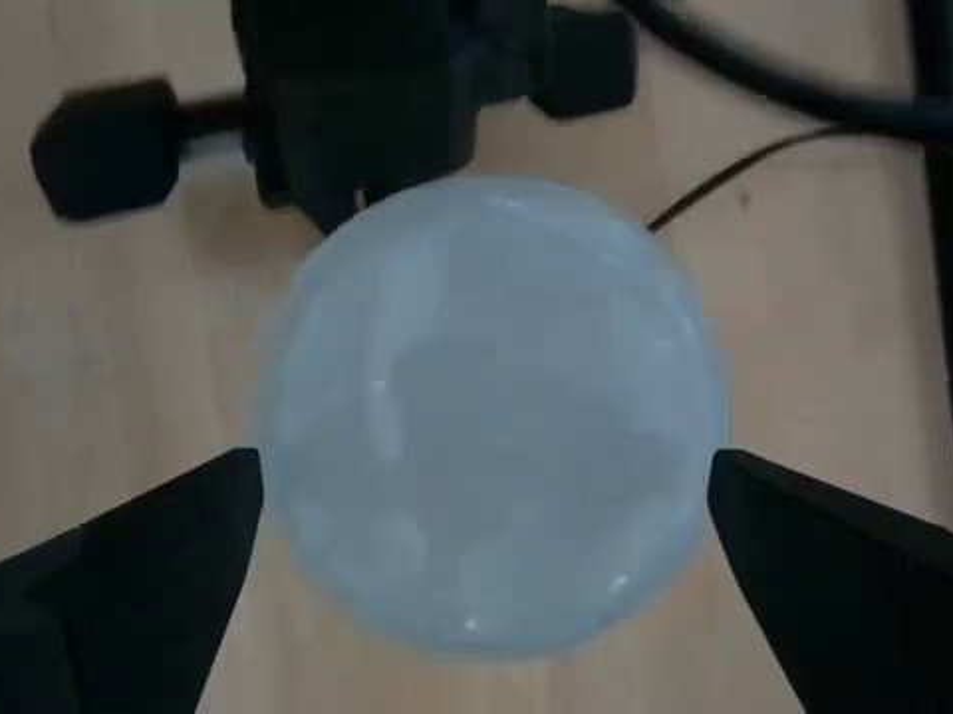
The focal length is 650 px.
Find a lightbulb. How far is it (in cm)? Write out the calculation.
Pixel: (493, 393)
Opposite edges: (430, 649), (552, 184)
Apparent span = sqrt((552 - 430)**2 + (649 - 184)**2) = 481 px
Physical span ~ 10.3 cm
Distance from the camera = focal length * physical span / apparent span = 650 * 10.3 / 481 = 13.9 cm
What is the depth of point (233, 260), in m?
0.296
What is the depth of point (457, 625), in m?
0.133
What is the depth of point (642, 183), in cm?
30.7
